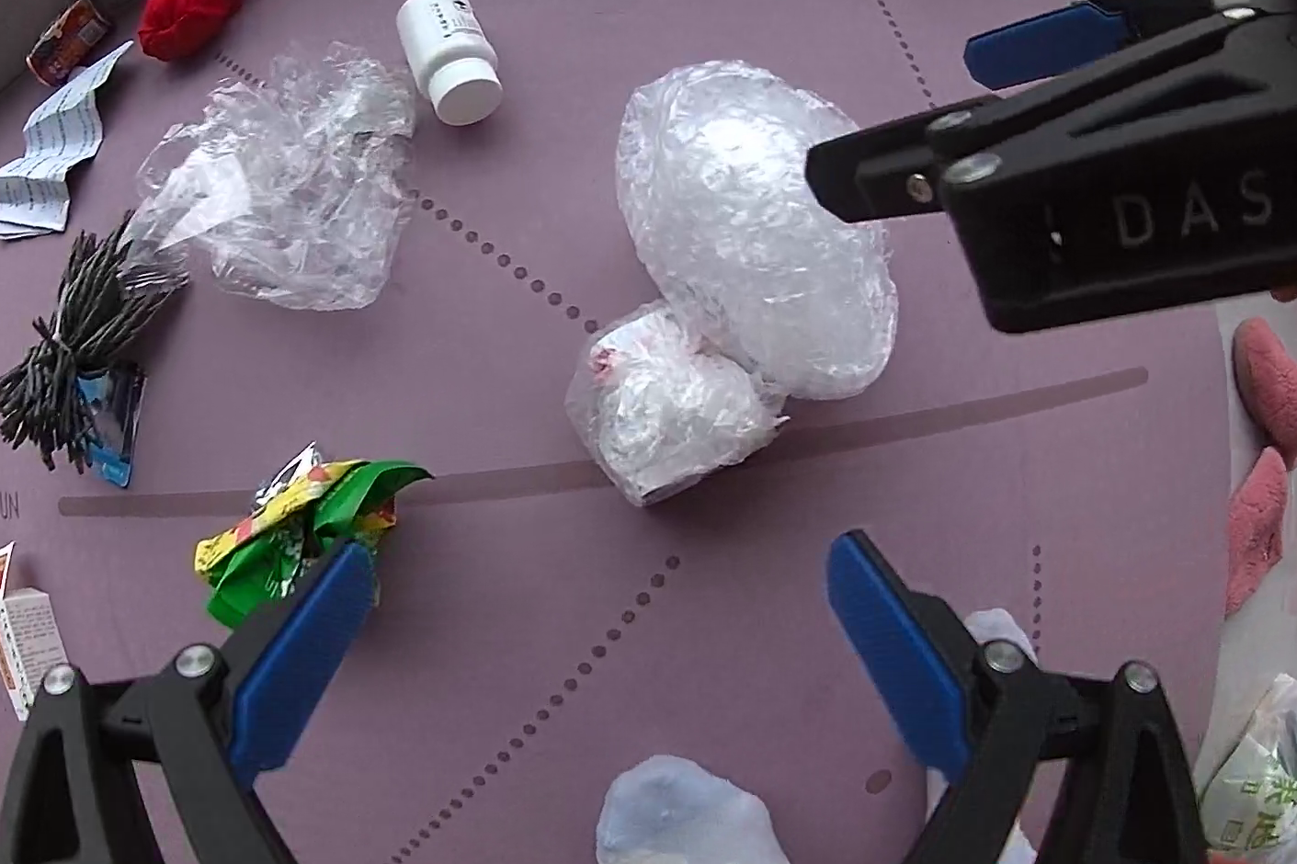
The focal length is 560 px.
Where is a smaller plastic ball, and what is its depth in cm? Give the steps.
Position in the image: (669, 404)
Endpoints: (607, 330), (720, 469)
Size in pixels = sqrt((720 - 607)**2 + (469 - 330)**2) = 179 px
Physical size ~ 6.6 cm
Distance from the camera = focal length * physical size / size in pixels = 560 * 6.6 / 179 = 20.6 cm
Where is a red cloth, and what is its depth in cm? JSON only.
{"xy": [187, 9], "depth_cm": 24.7}
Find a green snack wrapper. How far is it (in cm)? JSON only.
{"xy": [301, 533], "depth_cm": 18.8}
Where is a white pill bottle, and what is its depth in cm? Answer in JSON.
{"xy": [453, 55], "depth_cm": 23.3}
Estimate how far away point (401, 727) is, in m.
0.222
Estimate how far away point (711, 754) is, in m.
0.218
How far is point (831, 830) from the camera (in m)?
0.207
